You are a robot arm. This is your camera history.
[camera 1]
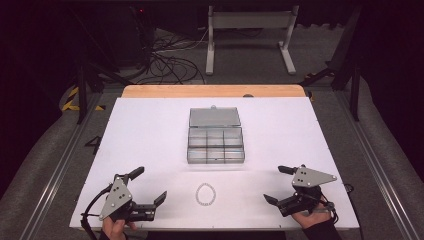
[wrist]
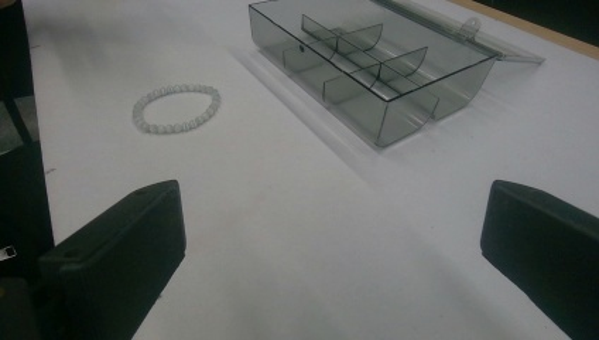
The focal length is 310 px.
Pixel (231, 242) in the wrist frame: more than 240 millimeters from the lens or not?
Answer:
Nope.
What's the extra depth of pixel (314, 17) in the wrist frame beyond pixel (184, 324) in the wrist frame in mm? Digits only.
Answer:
193
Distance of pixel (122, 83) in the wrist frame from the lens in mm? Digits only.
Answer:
267
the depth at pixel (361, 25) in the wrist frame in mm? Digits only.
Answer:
342
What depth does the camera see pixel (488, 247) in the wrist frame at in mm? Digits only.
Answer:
86
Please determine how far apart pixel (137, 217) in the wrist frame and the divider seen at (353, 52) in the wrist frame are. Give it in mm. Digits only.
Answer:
290
